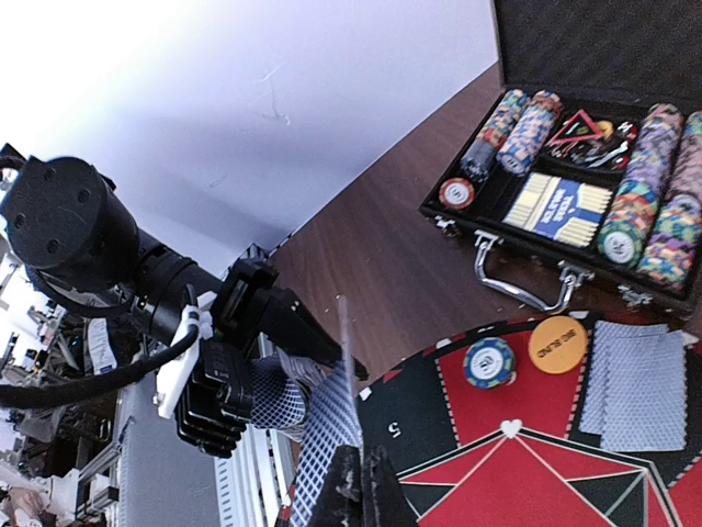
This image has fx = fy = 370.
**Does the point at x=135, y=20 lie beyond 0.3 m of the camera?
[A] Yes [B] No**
A

